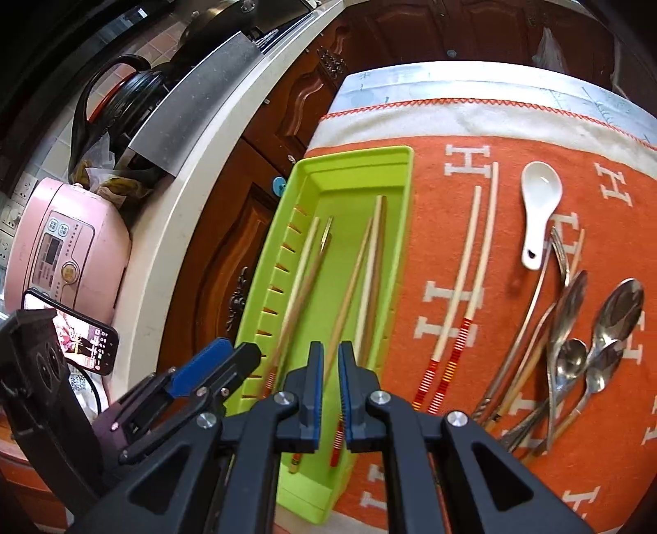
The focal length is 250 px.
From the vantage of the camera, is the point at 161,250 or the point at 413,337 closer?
the point at 413,337

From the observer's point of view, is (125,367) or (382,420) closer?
(382,420)

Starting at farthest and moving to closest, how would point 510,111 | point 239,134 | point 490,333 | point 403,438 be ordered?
point 239,134 → point 510,111 → point 490,333 → point 403,438

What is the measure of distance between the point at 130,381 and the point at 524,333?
0.375 meters

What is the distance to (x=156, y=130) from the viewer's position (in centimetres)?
22.9

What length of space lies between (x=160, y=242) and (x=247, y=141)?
0.216 metres

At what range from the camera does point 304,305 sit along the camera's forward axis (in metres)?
0.227

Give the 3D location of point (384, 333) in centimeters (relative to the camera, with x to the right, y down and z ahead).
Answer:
(3.3, 3.1, 14.7)

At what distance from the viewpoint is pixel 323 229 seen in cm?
24.3

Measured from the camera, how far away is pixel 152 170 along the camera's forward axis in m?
0.294

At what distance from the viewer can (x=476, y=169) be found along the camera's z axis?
0.186m

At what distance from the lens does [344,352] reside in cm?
11.0

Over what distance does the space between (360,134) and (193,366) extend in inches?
11.68

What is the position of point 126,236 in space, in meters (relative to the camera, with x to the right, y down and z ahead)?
(-0.313, -0.071, 0.288)

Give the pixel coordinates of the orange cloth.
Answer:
(580, 448)

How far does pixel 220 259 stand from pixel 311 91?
0.434 meters

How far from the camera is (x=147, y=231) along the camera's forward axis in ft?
0.900

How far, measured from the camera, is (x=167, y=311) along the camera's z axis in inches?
9.63
